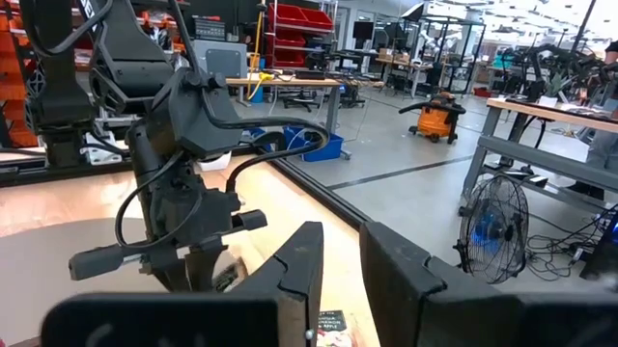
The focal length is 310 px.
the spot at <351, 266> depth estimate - 416 millimetres
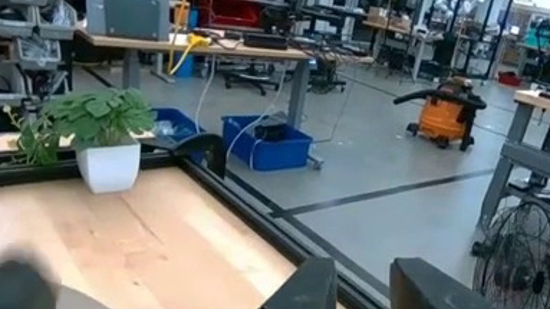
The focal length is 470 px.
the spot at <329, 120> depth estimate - 4103 millimetres
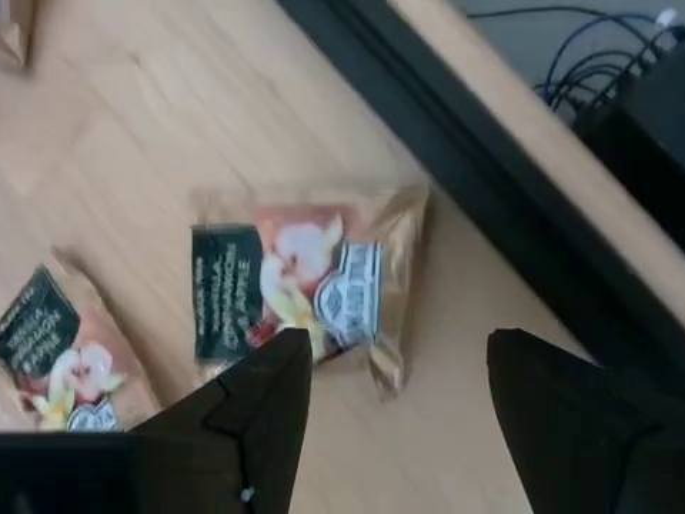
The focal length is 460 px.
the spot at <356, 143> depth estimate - 133 millimetres
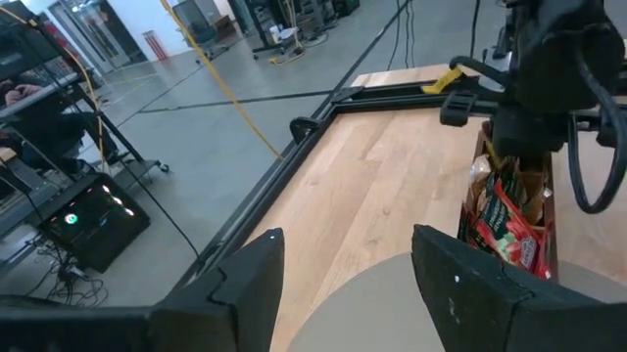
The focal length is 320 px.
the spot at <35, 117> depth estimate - 2320 millimetres
